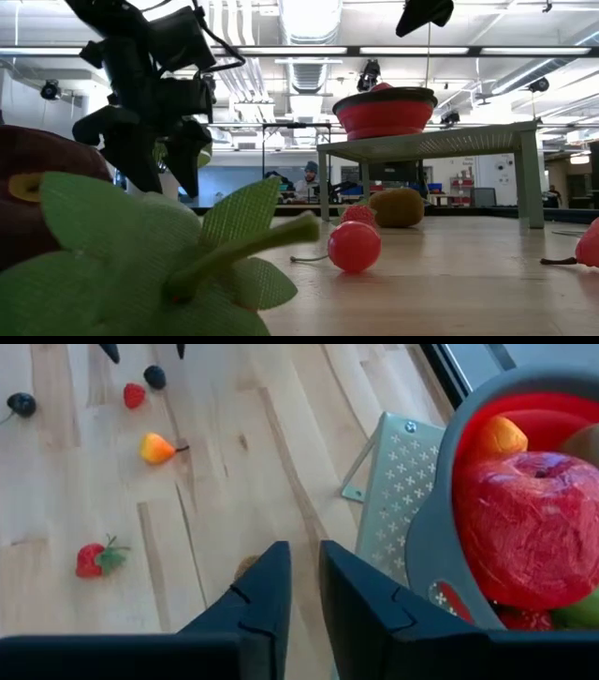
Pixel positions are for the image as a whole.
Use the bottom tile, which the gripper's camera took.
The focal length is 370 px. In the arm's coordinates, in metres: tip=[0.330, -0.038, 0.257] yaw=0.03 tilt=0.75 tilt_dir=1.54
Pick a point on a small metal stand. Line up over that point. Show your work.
Small metal stand: at (393, 490)
Going straight down, the gripper lands at: (272, 622)
Gap right in the picture ≈ 0.082 m
Gap up in the picture ≈ 0.084 m
Picture right, in the arm's axes = (cos(yaw), sin(yaw)) = (cos(0.03), sin(0.03)) = (1.000, 0.030)
Picture up, in the arm's axes = (-sin(yaw), cos(yaw)) = (-0.030, 1.000)
Move = gap right × picture right + gap up × picture up = 0.082 × (1.000, 0.030) + 0.084 × (-0.030, 1.000) = (0.079, 0.086) m
Target = tip + move = (0.330, -0.038) + (0.079, 0.086) = (0.409, 0.048) m
Distance to move = √(0.079² + 0.086²) = 0.117 m
Lined up before moving (within 0.02 m)? 0.117 ≥ 0.02, so no
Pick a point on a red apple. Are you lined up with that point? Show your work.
Red apple: at (539, 527)
Going straight down, the gripper lands at: (272, 622)
Gap right in the picture ≈ 0.104 m
Gap up in the picture ≈ 0.023 m
Picture right, in the arm's axes = (cos(yaw), sin(yaw)) = (cos(0.03), sin(0.03)) = (1.000, 0.030)
Picture up, in the arm's axes = (-sin(yaw), cos(yaw)) = (-0.030, 1.000)
Move = gap right × picture right + gap up × picture up = 0.104 × (1.000, 0.030) + 0.023 × (-0.030, 1.000) = (0.103, 0.026) m
Target = tip + move = (0.330, -0.038) + (0.103, 0.026) = (0.433, -0.012) m
Distance to move = √(0.103² + 0.026²) = 0.106 m
Lined up (within 0.02 m)? 0.106 ≥ 0.02, so no
